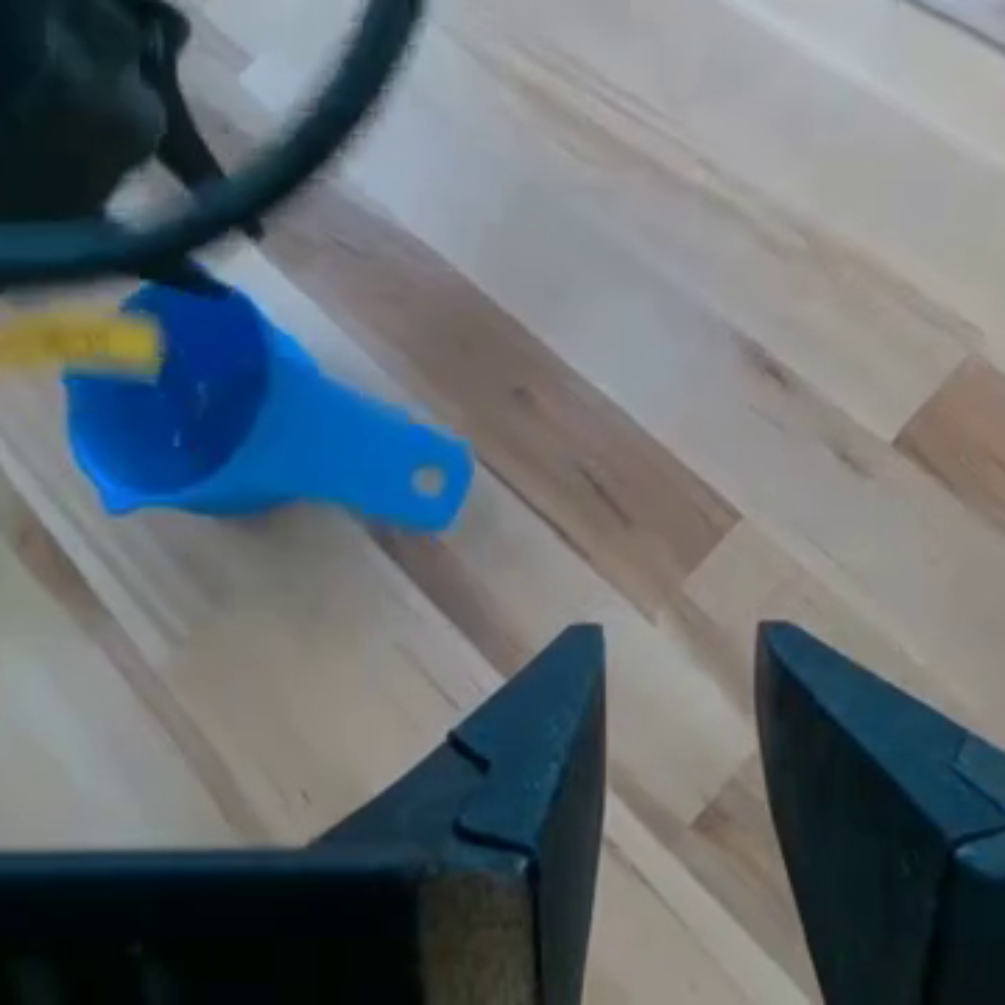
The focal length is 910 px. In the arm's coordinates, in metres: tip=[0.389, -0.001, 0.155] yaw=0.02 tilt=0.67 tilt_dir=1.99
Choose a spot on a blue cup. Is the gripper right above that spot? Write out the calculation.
Blue cup: pixel (160, 436)
Spot straight below the gripper: (806, 705)
Gap right in the image ≈ -0.191 m
Gap up in the image ≈ 0.082 m
Image right, in the arm's axes = (cos(yaw), sin(yaw)) = (cos(0.02), sin(0.02)) = (1.000, 0.020)
Image up, in the arm's axes = (-sin(yaw), cos(yaw)) = (-0.020, 1.000)
Move = gap right × image right + gap up × image up = -0.191 × (1.000, 0.020) + 0.082 × (-0.020, 1.000) = (-0.193, 0.078) m
Goal = tip + move = (0.389, -0.001) + (-0.193, 0.078) = (0.196, 0.077) m
Length of the move = √((-0.193)² + 0.078²) = 0.208 m
Lined up (within 0.02 m)? 0.208 ≥ 0.02, so no
